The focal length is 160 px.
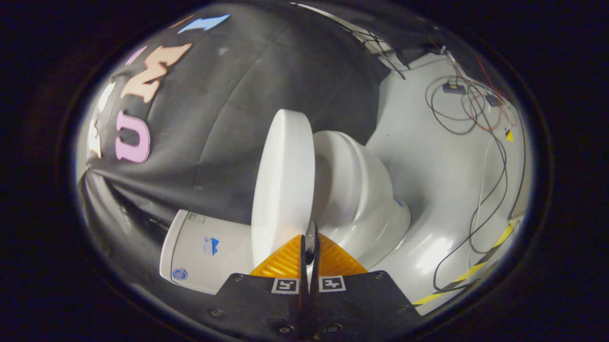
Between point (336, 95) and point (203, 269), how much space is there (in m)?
0.852

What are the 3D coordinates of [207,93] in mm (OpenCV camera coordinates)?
(-409, -386, 440)

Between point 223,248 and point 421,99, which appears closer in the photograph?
point 223,248

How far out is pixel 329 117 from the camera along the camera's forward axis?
0.626m

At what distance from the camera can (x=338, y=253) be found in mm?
104

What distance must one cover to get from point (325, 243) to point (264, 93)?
2.020 ft

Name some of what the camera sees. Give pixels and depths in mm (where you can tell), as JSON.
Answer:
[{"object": "pale floor", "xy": [428, 156], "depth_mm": 465}, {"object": "white toilet bowl", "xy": [366, 190], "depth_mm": 197}, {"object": "white toilet lid", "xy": [283, 185], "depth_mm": 139}, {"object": "yellow-and-black tape strip", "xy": [475, 269]}, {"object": "white tank", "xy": [204, 251], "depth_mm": 324}]

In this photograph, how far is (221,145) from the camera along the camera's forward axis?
0.573 metres

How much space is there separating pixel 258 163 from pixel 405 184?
24.67 inches

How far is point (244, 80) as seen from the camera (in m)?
0.459

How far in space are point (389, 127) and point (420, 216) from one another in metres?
0.510

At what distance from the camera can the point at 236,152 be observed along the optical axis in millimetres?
609

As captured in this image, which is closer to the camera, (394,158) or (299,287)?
(299,287)

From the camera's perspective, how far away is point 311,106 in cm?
58.1

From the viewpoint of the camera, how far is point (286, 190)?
13.8 cm

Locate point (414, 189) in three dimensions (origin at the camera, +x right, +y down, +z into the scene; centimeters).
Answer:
(39.8, 5.5, 48.8)

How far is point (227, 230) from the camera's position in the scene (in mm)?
457

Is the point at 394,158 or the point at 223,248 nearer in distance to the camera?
the point at 223,248
